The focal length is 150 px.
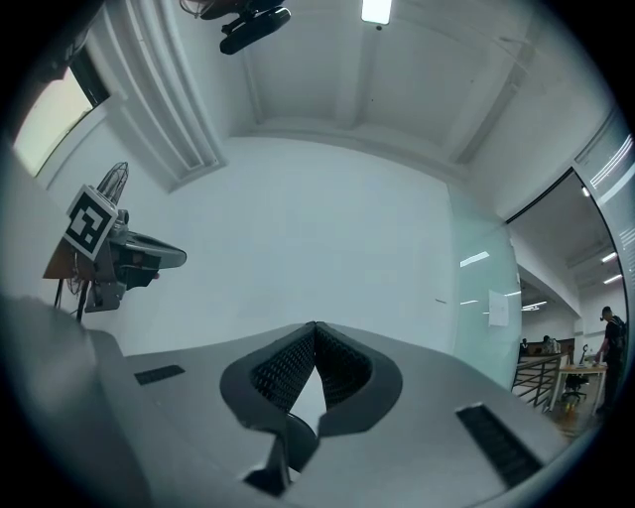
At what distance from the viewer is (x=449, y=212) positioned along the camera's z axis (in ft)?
3.183

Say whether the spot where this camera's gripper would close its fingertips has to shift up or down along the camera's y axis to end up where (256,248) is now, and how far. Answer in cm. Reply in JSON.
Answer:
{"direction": "up", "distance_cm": 7.1}

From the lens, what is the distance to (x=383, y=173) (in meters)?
1.107

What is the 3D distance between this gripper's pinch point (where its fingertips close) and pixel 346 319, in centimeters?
67.4

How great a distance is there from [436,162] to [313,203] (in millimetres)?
1806

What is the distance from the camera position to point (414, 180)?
109.3 centimetres

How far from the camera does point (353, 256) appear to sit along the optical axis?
82.6 centimetres

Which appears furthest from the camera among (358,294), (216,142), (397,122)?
(397,122)

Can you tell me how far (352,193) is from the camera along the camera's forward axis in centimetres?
100.3

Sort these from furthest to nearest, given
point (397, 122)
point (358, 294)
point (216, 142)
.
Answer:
1. point (397, 122)
2. point (216, 142)
3. point (358, 294)

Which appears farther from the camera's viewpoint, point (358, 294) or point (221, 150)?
point (221, 150)

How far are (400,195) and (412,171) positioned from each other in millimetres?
411

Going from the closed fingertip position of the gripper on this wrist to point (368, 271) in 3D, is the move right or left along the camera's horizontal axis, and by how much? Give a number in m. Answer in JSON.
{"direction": "right", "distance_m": 0.281}

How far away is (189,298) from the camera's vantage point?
71.7 cm

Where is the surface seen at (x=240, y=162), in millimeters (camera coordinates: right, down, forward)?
(-711, -819, 1168)

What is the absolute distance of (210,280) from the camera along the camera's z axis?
0.764 meters

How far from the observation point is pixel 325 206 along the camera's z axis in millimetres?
955

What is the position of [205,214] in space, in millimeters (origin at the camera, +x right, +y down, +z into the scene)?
(-833, -274, 947)

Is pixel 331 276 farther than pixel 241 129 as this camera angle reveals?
No

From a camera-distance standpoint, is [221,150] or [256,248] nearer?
[256,248]

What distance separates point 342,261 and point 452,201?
115.5 centimetres

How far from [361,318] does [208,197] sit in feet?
4.504

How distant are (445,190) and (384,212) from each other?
2.555ft

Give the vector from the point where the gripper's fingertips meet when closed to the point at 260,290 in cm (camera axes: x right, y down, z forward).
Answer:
(-29.8, 15.0, 64.4)

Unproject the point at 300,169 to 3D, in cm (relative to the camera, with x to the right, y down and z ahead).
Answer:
(-14.5, -65.7, 110.4)

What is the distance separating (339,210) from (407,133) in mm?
1811

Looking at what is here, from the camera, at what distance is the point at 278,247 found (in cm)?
84.4
